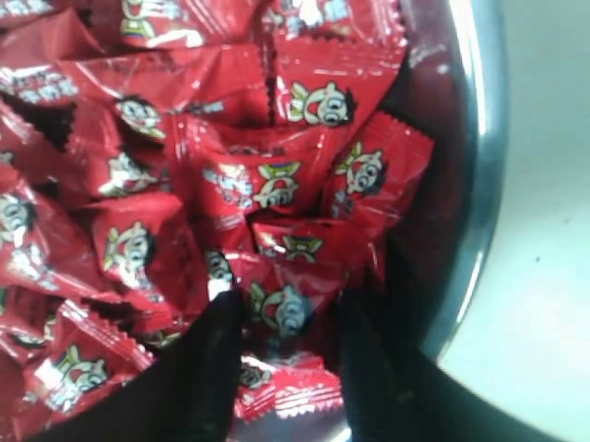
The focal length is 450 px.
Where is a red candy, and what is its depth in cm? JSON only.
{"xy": [371, 186], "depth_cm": 11.2}
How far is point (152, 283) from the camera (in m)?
0.111
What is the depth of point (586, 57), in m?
0.123
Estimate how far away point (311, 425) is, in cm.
13.2
